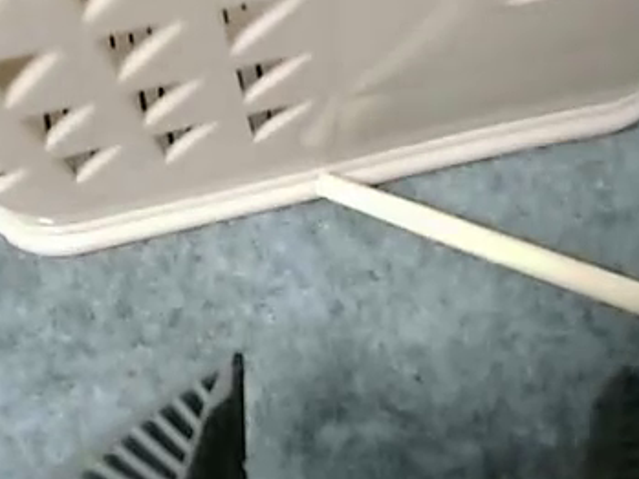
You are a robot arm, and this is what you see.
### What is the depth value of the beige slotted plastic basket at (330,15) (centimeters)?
About 12.0 cm.

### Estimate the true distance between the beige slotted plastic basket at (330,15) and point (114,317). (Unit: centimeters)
About 7.8 cm.

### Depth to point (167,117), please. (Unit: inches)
About 5.3 in.

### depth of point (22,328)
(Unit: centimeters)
About 16.5 cm.

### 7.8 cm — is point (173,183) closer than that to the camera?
No.

